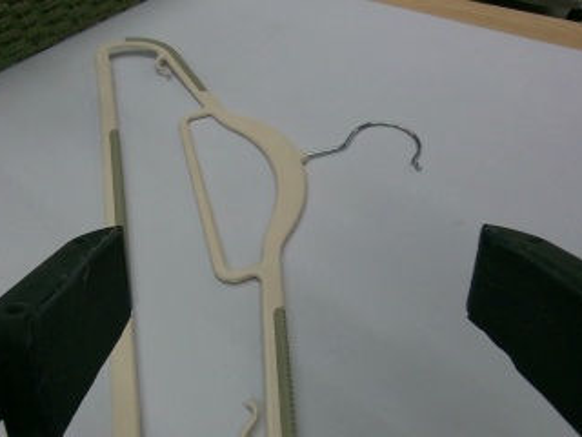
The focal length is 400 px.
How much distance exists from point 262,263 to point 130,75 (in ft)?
0.776

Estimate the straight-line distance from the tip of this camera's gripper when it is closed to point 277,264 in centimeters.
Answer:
10.1

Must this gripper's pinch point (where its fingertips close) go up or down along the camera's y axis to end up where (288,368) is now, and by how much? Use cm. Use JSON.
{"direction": "down", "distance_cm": 6.1}

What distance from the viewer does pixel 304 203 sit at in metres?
0.241

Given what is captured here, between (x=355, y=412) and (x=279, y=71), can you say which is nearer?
(x=355, y=412)

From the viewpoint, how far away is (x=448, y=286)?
0.667 feet

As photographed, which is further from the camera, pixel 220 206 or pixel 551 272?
pixel 220 206

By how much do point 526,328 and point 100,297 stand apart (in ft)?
0.283

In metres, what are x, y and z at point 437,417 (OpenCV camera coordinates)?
(0.059, 0.081, 0.165)

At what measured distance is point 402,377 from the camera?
0.576 feet

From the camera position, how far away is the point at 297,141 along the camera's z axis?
277 mm

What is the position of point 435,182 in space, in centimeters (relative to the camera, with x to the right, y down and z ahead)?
(8.8, -2.2, 24.8)

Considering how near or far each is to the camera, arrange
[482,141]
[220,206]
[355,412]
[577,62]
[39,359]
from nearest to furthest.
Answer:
[39,359] < [355,412] < [220,206] < [482,141] < [577,62]

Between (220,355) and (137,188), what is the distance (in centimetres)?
12.9

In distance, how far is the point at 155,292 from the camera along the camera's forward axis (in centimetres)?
20.5

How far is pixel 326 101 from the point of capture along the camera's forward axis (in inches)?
12.00

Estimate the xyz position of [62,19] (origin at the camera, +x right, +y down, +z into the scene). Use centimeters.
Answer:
(-22.9, -20.0, 37.8)

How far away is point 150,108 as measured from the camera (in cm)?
30.9

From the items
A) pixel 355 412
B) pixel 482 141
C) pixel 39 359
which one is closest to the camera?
pixel 39 359

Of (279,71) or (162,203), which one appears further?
(279,71)

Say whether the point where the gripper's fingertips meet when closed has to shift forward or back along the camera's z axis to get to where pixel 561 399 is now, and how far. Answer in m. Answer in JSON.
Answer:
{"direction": "back", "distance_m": 0.037}

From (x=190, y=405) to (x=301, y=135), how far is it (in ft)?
0.610

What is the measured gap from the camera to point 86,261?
7.4 cm

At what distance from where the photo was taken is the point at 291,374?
0.581 feet

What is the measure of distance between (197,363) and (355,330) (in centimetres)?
7.6

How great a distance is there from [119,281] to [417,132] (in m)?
0.241

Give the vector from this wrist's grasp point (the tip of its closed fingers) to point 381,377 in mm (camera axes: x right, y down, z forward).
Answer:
(38, 63, 63)
